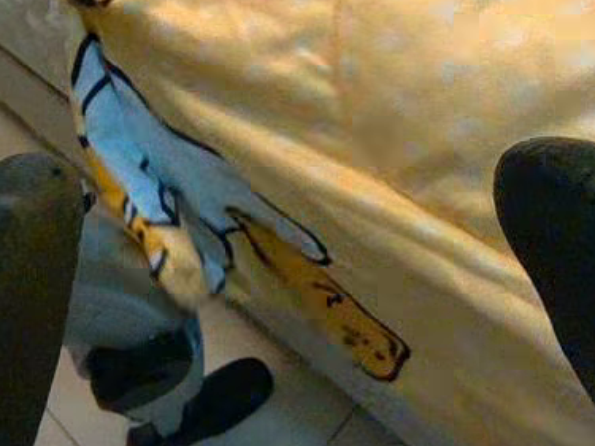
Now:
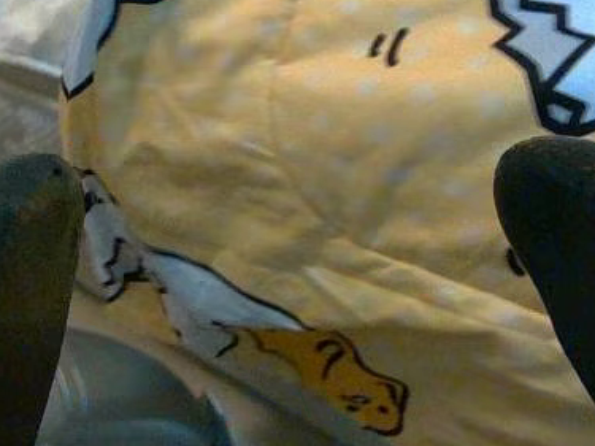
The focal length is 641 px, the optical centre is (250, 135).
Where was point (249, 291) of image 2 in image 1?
[264, 207]
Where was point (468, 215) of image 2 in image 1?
hidden
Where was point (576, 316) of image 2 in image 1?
on the gripper
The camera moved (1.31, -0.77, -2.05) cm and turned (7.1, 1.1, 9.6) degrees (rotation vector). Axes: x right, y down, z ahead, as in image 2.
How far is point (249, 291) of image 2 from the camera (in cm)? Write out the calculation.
Match in image 1: (264, 207)
Lens distortion: small
With the camera's turn undone = (264, 207) rotated by (-7.1, -1.1, -9.6) degrees = (271, 286)
Shift in x = 271 - 249 = 22 px
Pixels from centre = 271 - 250 = 21 px
Depth = (focal length · move right - pixels from centre · move ahead) / shift = (641 · 1.31 - 21 · (-2.05)) / 22 = (839.71 - (-43.05)) / 22 = 882.76 / 22 = 40.1 cm
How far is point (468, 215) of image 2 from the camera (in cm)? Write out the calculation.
Match in image 1: hidden, so can't triangulate
Depth by eye ≈ 29.7 cm
